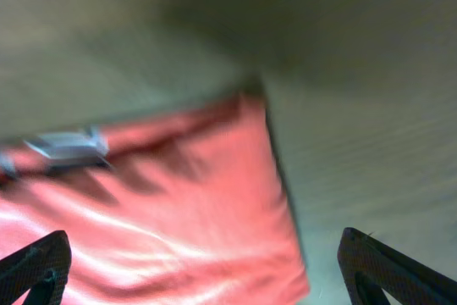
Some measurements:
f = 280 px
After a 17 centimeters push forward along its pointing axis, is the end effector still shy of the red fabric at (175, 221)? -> no
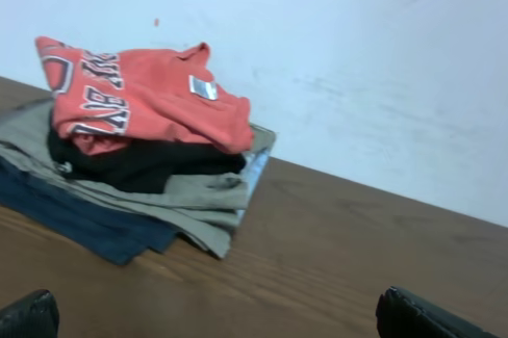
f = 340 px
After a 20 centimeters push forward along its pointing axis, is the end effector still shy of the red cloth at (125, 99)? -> yes
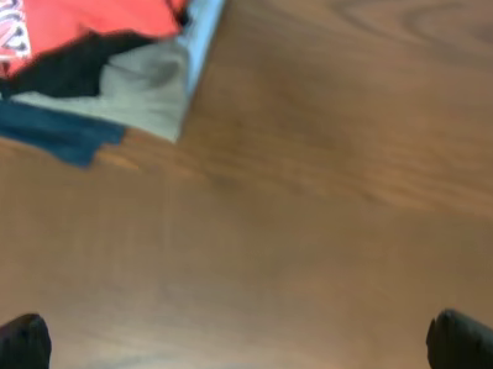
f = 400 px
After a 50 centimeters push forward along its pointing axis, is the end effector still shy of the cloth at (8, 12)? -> no
